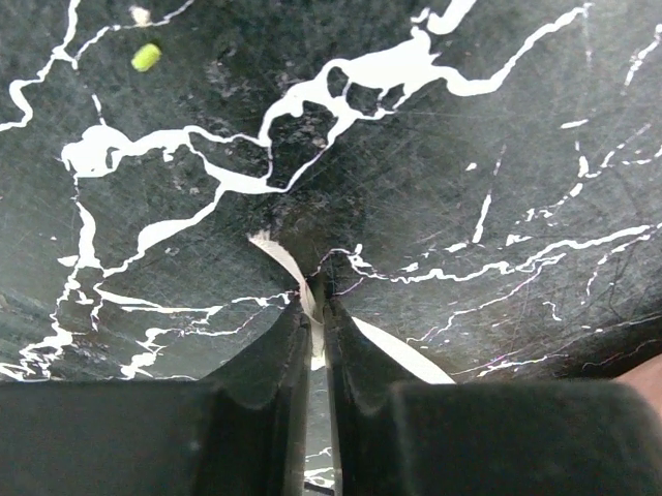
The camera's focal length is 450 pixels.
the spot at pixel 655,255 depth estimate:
0.12 meters
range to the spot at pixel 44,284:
0.15 meters
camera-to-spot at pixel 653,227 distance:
0.12 meters
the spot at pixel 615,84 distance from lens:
0.09 meters
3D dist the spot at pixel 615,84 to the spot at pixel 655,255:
0.06 meters
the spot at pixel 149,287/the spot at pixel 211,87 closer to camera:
the spot at pixel 211,87
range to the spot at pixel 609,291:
0.14 meters
